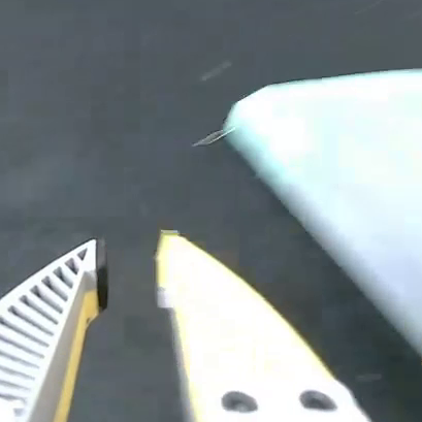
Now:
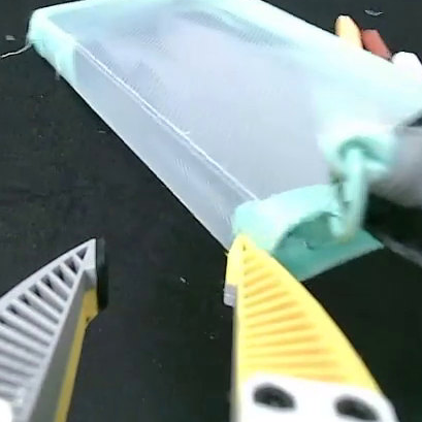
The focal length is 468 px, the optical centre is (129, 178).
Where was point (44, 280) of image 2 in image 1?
on the gripper
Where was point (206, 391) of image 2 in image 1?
out of view
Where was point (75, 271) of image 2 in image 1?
on the gripper
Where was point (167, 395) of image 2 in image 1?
out of view
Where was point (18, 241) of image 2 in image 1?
hidden
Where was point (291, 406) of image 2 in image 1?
on the gripper
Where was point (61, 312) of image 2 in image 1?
on the gripper
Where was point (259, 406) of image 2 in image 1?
on the gripper
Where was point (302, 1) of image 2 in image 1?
out of view
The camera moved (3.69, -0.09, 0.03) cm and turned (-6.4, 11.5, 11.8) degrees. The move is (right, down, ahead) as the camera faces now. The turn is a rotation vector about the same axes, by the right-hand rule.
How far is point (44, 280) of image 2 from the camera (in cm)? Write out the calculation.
Match in image 1: it moves with the camera, so can't triangulate
Estimated depth ≈ 10.9 cm
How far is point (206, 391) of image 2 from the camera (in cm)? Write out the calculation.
Match in image 1: out of view, so can't triangulate
Estimated depth ≈ 19.2 cm
